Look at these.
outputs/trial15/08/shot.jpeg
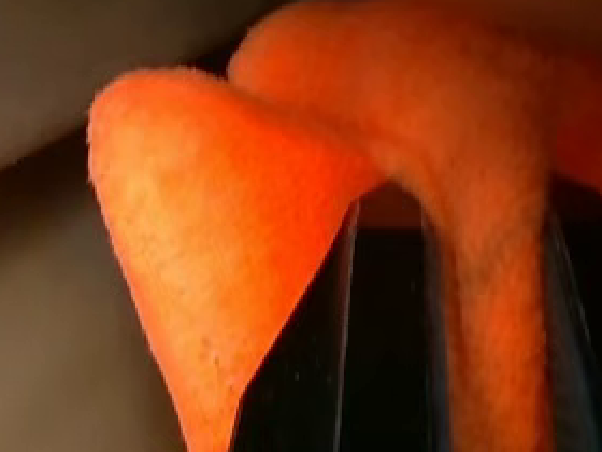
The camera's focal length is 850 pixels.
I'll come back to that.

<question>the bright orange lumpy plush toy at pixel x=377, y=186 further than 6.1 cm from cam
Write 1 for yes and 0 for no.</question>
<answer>1</answer>
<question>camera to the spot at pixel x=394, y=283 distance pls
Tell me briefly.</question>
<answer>That's 7.2 cm.</answer>
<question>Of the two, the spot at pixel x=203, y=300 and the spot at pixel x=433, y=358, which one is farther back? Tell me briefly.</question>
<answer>That's the spot at pixel x=203, y=300.</answer>
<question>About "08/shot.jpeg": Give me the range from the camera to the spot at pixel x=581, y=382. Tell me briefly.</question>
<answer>Close to 6.5 cm.</answer>
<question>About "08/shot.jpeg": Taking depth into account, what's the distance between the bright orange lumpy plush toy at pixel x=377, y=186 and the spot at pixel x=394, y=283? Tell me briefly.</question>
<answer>About 2.0 cm, straight-line.</answer>
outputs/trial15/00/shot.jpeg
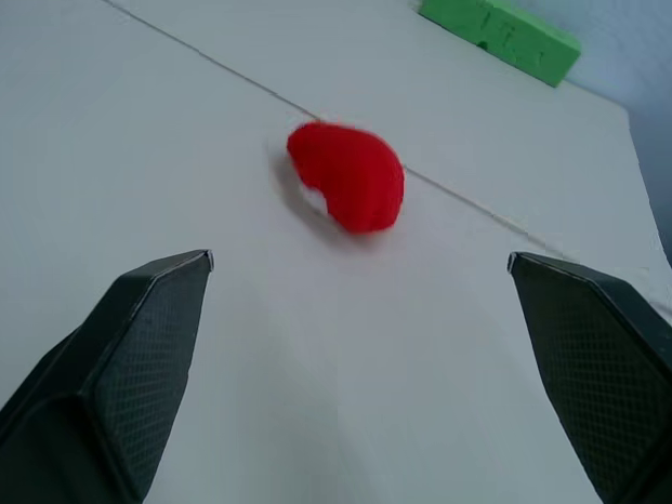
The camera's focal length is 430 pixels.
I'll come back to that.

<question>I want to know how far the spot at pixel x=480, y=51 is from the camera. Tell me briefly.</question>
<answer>Maybe 52.3 cm.</answer>
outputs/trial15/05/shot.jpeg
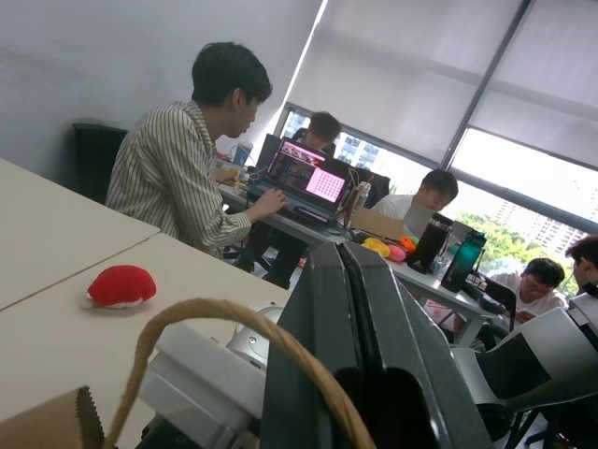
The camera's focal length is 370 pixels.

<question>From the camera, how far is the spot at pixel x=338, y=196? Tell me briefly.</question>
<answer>Estimated at 140.7 cm.</answer>
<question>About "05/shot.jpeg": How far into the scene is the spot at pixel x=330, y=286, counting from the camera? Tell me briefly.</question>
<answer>About 6.9 cm.</answer>
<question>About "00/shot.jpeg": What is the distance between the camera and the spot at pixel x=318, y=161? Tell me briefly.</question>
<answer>I'd say 21.1 cm.</answer>
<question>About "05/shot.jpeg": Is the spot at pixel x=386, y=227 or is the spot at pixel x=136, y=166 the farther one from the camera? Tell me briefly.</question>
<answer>That's the spot at pixel x=386, y=227.</answer>
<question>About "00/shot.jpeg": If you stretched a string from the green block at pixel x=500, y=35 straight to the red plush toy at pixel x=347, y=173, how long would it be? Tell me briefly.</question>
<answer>Just about 42.2 cm.</answer>
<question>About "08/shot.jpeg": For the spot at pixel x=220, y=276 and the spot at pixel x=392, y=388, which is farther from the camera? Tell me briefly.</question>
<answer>My answer is the spot at pixel x=220, y=276.</answer>
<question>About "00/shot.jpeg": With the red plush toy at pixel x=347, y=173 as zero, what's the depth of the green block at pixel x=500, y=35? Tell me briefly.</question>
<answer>About 30.4 cm further away.</answer>
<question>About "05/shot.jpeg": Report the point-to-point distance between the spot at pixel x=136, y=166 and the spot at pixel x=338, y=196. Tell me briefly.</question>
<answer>approx 74.0 cm</answer>
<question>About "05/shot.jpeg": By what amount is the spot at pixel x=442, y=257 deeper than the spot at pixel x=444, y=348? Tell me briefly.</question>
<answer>The spot at pixel x=442, y=257 sits 123.5 cm further back.</answer>
